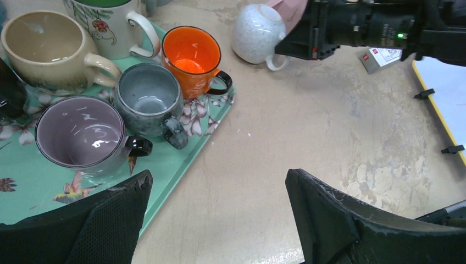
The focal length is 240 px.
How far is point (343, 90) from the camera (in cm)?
54.8
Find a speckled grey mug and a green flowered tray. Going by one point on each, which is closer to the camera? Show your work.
Speckled grey mug: at (148, 102), depth ≈ 38.1 cm
Green flowered tray: at (34, 180), depth ≈ 31.2 cm
Depths: 31.2 < 38.1
Closer: green flowered tray
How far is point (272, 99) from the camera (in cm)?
47.8
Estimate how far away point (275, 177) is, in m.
0.424
